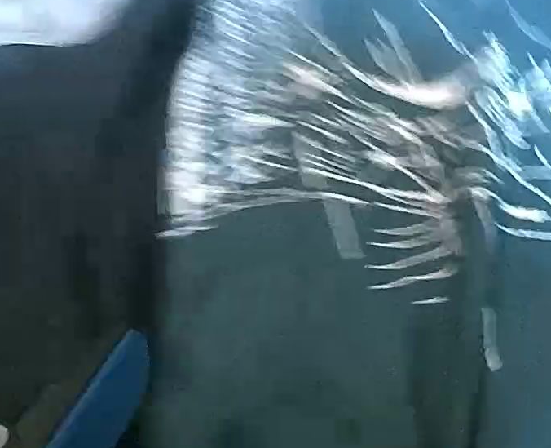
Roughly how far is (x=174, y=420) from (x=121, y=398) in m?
0.06

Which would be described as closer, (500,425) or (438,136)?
(500,425)

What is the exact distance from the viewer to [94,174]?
7.65 inches

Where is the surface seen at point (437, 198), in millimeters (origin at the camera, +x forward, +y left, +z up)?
(168, -56, 9)

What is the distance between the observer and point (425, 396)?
137 millimetres

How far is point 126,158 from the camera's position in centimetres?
20.2

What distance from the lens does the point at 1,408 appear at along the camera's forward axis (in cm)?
14.3

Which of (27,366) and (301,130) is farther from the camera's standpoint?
(301,130)

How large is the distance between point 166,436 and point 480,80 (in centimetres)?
17.6

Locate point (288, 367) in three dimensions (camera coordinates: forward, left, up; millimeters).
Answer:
(153, -3, -45)

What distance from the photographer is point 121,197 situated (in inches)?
7.57

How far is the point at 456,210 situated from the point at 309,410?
82 mm

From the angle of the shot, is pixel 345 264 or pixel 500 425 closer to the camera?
pixel 500 425

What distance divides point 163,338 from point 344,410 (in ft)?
0.21

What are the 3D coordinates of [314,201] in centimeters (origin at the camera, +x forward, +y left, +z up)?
(18.2, -1.4, 0.8)

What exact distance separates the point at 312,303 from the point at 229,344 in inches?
1.19

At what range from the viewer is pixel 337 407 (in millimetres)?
143

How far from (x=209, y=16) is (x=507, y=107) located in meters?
0.17

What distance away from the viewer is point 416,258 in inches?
6.30

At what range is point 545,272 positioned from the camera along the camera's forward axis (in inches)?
5.62

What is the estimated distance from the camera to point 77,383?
8.8cm
